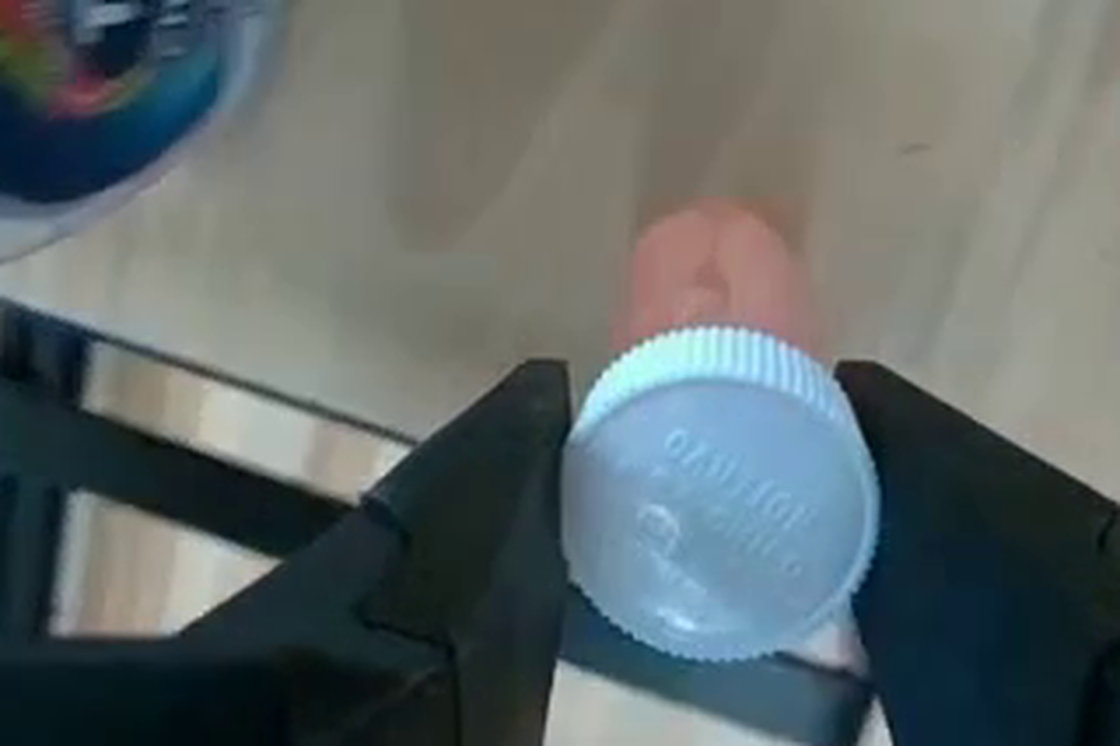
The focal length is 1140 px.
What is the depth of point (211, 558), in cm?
35.3
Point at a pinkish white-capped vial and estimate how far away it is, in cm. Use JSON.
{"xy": [715, 471], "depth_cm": 8.8}
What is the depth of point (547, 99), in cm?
30.5
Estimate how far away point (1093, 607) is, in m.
0.062
